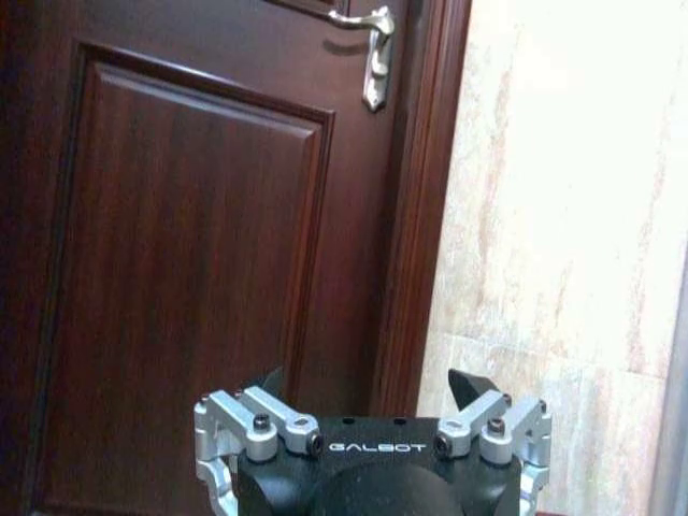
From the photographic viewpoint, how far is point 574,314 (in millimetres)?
626

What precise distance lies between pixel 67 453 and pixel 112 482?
84 mm

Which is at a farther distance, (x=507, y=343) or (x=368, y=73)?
(x=368, y=73)

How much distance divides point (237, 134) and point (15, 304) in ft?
1.398

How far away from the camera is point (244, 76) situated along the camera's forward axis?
0.628 metres

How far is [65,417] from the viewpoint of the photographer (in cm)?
60.2

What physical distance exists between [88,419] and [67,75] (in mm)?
444

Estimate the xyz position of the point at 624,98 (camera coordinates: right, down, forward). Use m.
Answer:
(0.497, -0.223, 0.635)

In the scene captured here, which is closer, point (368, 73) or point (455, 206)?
point (455, 206)

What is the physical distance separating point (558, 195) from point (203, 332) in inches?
26.07

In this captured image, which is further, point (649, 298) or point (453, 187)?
point (649, 298)

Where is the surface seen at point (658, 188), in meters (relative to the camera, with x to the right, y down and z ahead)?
(0.571, -0.101, 0.648)

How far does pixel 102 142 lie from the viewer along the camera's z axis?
59.4cm

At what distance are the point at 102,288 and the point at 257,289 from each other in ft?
0.865

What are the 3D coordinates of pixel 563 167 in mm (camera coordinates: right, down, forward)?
(378, -126, 619)

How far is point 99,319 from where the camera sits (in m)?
0.604

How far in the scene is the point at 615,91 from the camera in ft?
2.074

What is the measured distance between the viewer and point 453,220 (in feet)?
1.936

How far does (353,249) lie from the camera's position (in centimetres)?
66.5

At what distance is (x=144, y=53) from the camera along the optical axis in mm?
601

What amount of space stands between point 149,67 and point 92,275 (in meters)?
0.289
